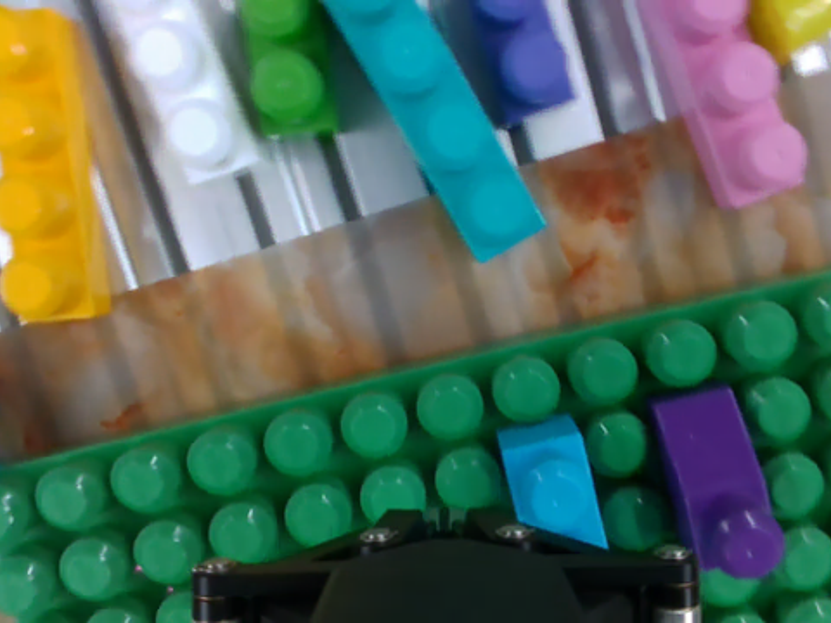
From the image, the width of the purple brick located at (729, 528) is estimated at 3.4 centimeters.
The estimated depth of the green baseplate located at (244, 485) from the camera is 33.1 centimeters.
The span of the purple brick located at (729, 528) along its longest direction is 7.0 centimeters.
